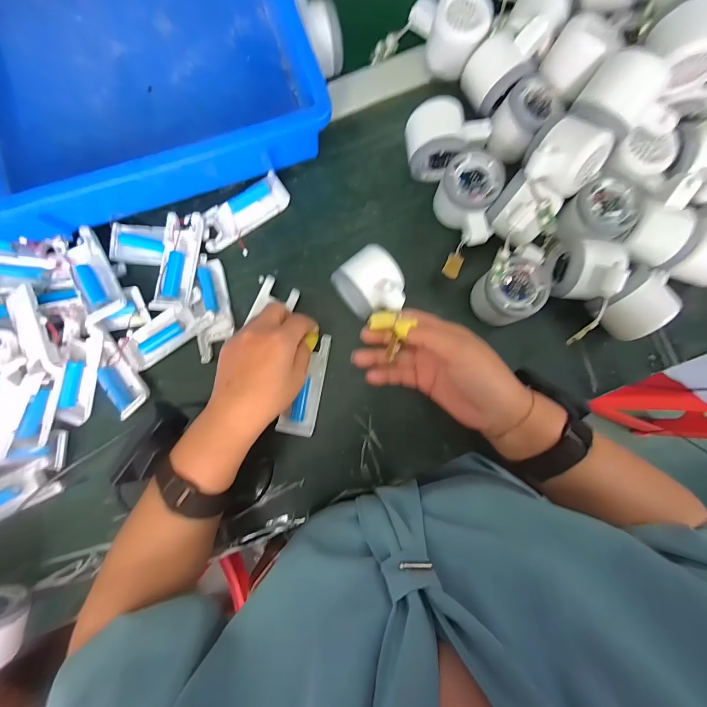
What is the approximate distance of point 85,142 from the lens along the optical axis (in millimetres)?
354

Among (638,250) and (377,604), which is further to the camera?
(638,250)

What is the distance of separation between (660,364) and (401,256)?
302mm

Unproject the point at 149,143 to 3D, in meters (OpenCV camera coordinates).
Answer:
(-0.231, -0.238, 0.362)

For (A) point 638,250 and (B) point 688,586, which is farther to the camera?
(A) point 638,250

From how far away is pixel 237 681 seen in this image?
0.20 metres

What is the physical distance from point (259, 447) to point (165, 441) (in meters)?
0.10

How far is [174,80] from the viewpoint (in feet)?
1.20

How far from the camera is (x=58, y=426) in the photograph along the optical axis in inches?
13.19

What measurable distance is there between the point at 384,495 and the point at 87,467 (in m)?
0.32

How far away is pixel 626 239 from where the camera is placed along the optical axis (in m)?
0.32

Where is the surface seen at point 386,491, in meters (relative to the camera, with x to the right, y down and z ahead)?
(0.031, 0.131, 0.305)

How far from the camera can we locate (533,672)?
174 mm

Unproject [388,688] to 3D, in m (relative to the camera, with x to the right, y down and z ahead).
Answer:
(0.020, 0.189, 0.181)

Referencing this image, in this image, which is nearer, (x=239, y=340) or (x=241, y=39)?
(x=239, y=340)

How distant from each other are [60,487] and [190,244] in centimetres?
28.5

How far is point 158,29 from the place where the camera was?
0.37 meters

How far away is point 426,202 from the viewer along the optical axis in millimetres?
364

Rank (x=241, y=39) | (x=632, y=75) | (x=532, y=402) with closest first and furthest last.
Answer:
1. (x=532, y=402)
2. (x=632, y=75)
3. (x=241, y=39)

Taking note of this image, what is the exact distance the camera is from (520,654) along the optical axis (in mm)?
181

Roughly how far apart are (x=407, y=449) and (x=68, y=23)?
61.9cm

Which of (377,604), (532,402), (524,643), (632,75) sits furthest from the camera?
(632,75)

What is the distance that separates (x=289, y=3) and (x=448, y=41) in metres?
0.16
